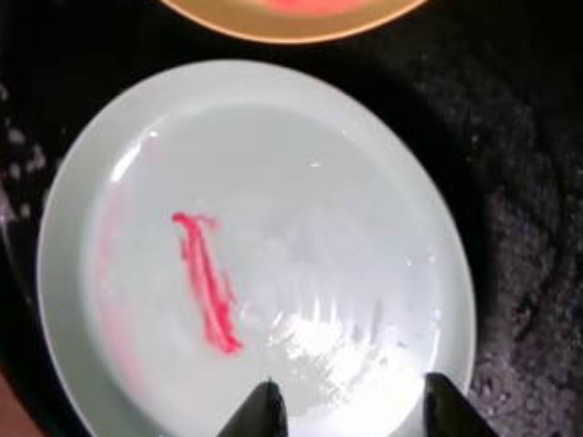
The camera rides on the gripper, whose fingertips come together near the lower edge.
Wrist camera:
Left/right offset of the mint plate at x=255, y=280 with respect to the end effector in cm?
3.4 centimetres left

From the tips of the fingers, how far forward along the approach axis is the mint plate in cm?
12.9 centimetres

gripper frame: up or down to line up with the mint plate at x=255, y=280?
down

